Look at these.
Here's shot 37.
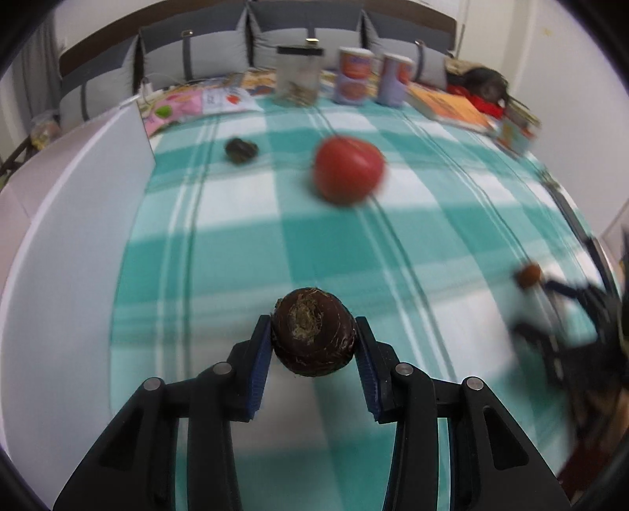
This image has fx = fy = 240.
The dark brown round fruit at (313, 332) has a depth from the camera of 10.2 cm.
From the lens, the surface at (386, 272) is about 18.1 cm away.
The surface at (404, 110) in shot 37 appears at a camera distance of 41.1 cm.
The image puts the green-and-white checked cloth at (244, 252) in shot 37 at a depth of 18.5 cm.
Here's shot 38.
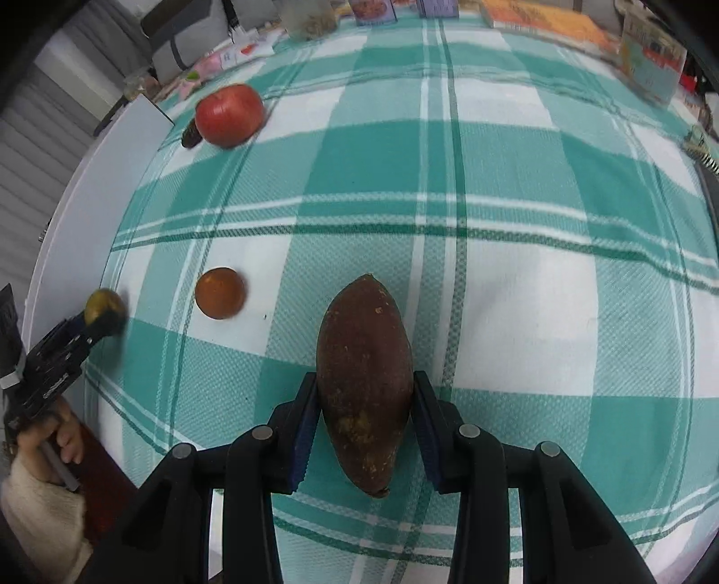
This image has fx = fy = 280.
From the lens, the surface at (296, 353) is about 14.2 cm away.
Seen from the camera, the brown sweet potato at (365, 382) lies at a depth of 9.4 cm.
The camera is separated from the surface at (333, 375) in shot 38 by 9.8 cm.
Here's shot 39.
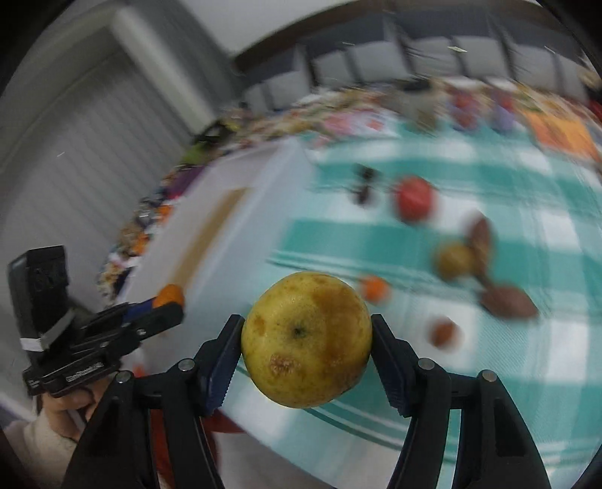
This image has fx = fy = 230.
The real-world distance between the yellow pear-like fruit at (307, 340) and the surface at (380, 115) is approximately 61.3 cm.
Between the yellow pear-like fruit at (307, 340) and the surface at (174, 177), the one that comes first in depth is the yellow pear-like fruit at (307, 340).
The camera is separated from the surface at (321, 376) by 8.1 cm.
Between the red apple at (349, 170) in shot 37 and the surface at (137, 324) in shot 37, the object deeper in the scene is the red apple at (349, 170) in shot 37.
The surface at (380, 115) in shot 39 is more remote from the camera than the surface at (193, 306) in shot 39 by 21.5 cm.
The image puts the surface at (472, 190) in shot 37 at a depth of 26.0 cm.
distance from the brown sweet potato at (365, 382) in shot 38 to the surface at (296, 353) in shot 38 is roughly 6.0 cm
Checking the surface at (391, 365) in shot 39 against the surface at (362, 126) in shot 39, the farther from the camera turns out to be the surface at (362, 126) in shot 39.
